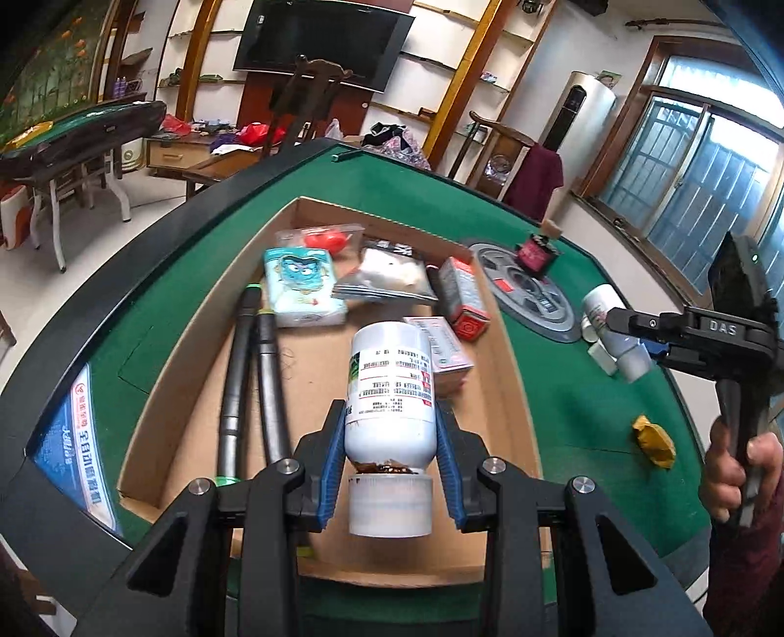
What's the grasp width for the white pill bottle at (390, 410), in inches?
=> 1.2 inches.
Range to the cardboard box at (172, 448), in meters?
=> 0.118 meters.
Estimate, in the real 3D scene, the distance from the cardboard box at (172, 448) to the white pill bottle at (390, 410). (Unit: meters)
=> 0.120 meters.
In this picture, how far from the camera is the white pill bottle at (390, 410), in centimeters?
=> 9.8 centimeters.
